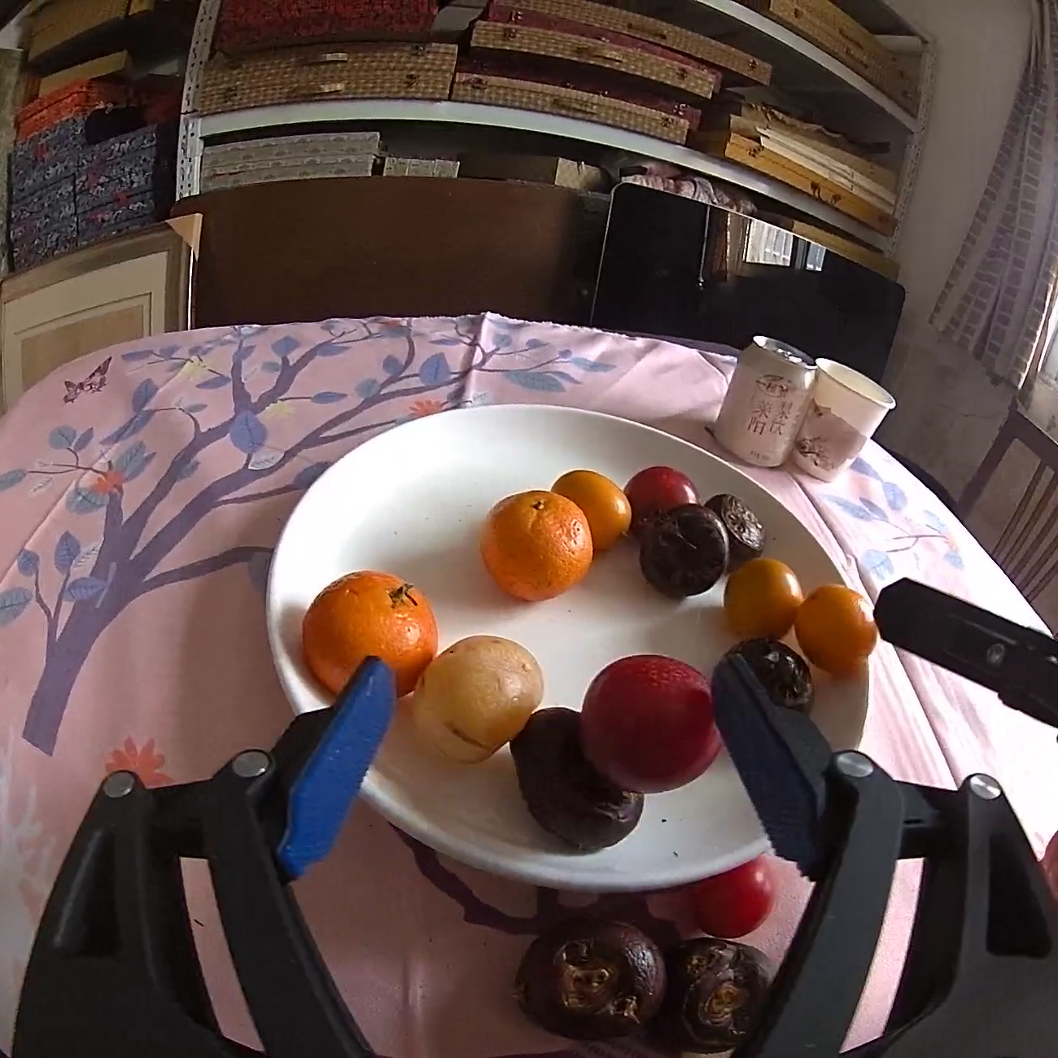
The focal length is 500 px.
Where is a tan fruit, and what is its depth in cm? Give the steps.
Position in the image: (478, 698)
Opposite edges: (430, 662), (518, 731)
Apparent span = sqrt((518 - 430)**2 + (731 - 662)**2) = 112 px
Real span ~ 3.2 cm
Distance from the camera = focal length * real span / apparent span = 500 * 3.2 / 112 = 14.3 cm
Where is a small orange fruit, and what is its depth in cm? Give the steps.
Position in the image: (595, 509)
Opposite edges: (572, 470), (622, 538)
Apparent span = sqrt((622 - 572)**2 + (538 - 470)**2) = 84 px
Real span ~ 3.9 cm
Distance from the camera = focal length * real span / apparent span = 500 * 3.9 / 84 = 23.2 cm
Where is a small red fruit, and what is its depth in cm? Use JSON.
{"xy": [733, 896], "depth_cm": 11.4}
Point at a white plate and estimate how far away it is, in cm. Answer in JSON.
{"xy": [412, 489], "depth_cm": 24.1}
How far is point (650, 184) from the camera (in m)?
0.95
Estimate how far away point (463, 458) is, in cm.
26.4
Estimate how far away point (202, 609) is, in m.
0.18
